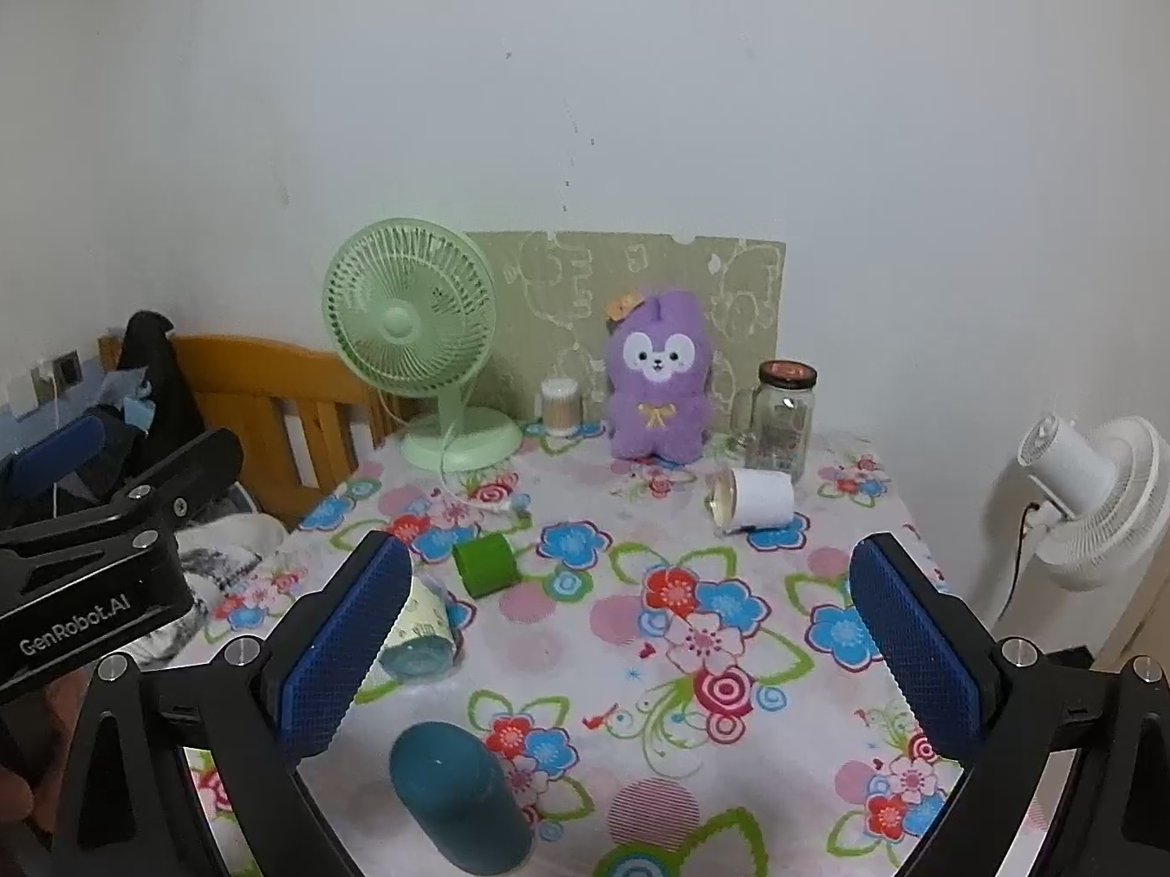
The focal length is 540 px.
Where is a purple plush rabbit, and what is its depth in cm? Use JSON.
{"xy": [659, 349], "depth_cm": 67.8}
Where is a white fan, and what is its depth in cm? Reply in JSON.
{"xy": [1083, 478], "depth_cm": 55.1}
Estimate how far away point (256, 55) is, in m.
0.621
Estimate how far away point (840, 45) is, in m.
0.574
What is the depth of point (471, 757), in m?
0.202
